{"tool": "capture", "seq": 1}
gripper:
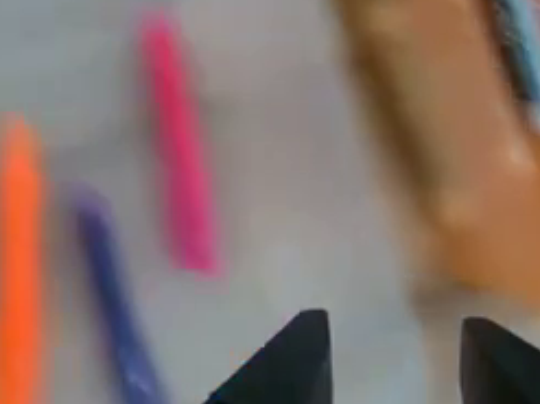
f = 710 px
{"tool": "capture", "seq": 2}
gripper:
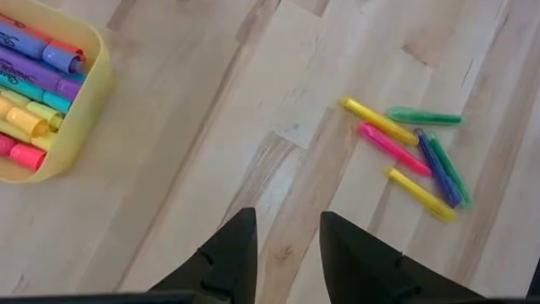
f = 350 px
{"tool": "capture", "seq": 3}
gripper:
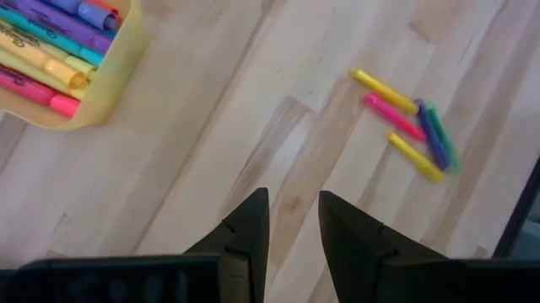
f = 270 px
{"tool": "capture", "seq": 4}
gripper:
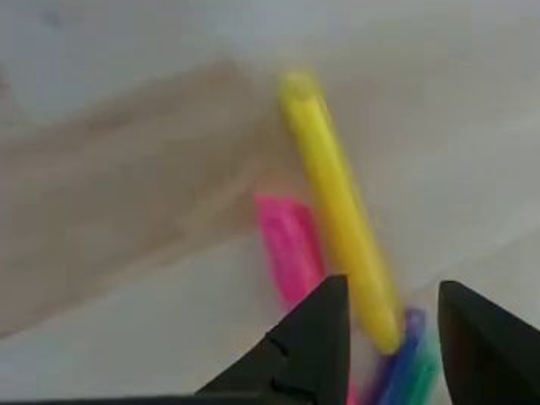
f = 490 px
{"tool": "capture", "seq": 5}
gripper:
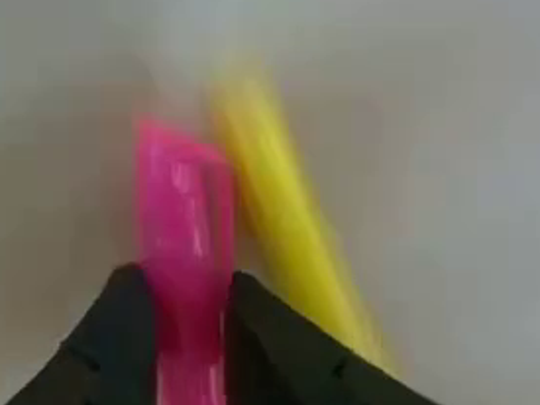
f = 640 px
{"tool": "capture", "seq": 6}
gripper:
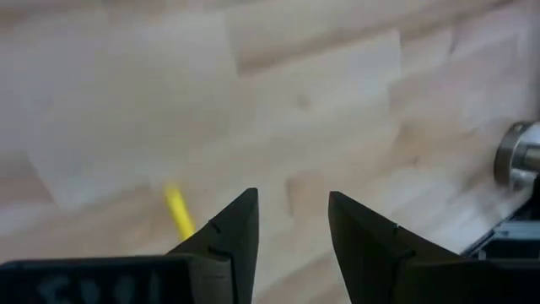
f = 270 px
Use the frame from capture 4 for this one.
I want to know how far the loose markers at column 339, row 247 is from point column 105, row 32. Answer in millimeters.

79 mm

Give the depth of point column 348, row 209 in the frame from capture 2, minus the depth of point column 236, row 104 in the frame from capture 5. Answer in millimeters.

232 mm

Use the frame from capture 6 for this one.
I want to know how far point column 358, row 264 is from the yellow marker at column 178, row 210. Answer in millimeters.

136 mm

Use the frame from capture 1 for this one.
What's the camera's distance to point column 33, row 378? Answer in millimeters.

214 mm

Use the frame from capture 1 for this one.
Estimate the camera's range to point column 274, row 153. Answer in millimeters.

264 mm

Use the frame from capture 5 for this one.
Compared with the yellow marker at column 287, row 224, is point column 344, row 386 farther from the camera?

No

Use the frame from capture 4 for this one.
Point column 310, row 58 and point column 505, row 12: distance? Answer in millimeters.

59 mm

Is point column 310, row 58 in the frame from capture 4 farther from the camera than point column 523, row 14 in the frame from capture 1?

No

